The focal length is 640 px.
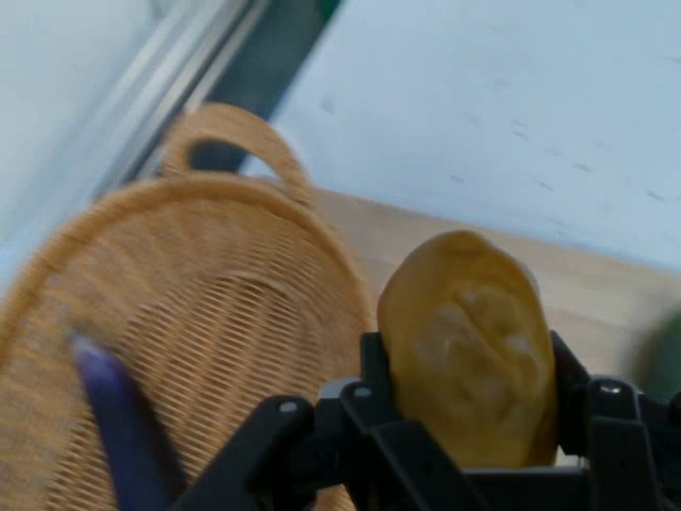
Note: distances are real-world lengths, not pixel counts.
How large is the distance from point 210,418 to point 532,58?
1.262ft

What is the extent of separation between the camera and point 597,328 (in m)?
0.422

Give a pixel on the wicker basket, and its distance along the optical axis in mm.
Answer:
[214, 309], 470 mm

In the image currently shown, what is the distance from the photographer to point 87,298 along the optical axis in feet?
1.518

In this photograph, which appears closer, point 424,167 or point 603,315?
point 603,315

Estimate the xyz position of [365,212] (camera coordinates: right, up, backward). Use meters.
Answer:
(0.019, 0.033, -0.500)

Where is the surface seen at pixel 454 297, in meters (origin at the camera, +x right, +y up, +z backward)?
(0.027, -0.010, -0.151)

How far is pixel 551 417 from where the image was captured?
0.148 meters

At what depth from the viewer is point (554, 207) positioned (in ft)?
1.565

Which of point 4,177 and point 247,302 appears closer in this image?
point 247,302

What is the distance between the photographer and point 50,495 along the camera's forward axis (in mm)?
426

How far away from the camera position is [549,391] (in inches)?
5.80

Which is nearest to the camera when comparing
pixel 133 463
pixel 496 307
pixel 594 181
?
pixel 496 307

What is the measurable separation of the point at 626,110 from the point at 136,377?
0.417 metres

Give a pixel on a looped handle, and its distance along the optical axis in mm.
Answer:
(229, 139), 401 mm

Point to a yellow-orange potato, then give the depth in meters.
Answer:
(468, 345), 0.145 meters

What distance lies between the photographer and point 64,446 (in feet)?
1.444

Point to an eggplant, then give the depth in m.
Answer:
(122, 427), 0.422 m

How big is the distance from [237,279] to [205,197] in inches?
2.54

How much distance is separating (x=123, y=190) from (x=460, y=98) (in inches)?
10.96

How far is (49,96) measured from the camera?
0.605 m
